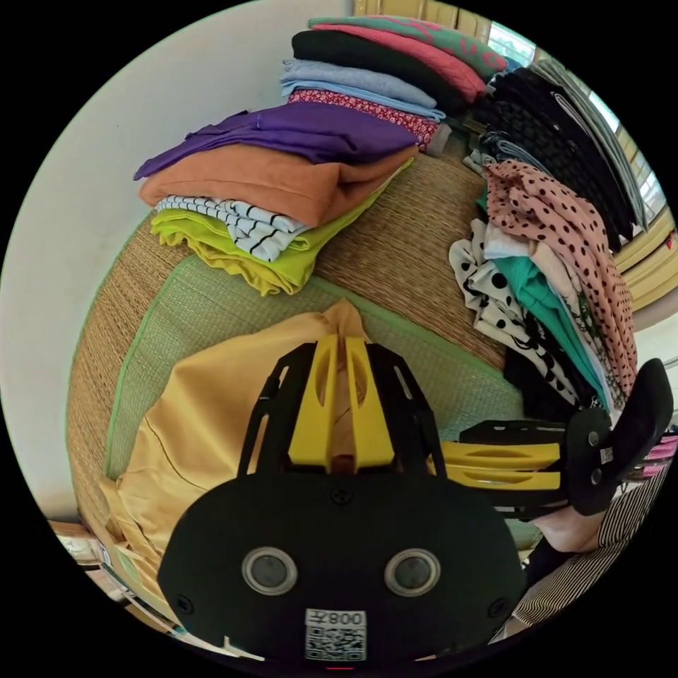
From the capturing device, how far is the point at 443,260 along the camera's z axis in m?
0.255

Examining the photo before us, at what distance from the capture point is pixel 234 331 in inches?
8.93

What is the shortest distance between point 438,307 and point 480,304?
0.062 meters

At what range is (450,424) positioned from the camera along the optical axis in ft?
0.690

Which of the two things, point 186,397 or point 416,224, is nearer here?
point 186,397

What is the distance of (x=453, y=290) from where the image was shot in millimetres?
246

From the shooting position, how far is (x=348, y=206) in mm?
181

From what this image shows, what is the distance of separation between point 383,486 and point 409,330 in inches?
8.11

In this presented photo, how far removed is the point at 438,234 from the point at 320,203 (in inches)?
8.76

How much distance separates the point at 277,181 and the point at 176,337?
0.241m

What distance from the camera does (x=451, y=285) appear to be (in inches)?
9.73

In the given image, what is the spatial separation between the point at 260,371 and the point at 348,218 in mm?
207

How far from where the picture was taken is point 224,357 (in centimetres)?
21.4

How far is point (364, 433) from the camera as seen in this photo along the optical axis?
0.230 feet

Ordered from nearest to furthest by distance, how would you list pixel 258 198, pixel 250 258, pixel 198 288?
1. pixel 258 198
2. pixel 250 258
3. pixel 198 288

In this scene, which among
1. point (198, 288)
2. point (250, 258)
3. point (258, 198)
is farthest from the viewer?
point (198, 288)

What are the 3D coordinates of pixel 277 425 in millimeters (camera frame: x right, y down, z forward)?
(-25, 31, 71)

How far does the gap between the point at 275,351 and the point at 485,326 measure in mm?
256

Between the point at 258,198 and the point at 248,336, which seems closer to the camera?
the point at 258,198

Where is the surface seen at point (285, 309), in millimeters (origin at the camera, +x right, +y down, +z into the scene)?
(-69, -43, 235)

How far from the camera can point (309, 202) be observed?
133 mm

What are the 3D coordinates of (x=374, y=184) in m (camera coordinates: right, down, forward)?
(0.040, -0.200, 0.198)
